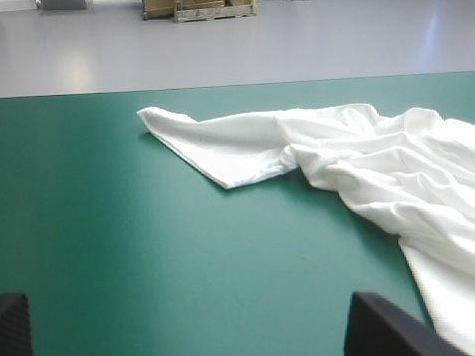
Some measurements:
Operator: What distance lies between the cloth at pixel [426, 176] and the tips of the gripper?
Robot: 361 mm
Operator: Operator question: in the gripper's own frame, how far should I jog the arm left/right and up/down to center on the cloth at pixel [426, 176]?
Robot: right by 202 mm, then down by 59 mm
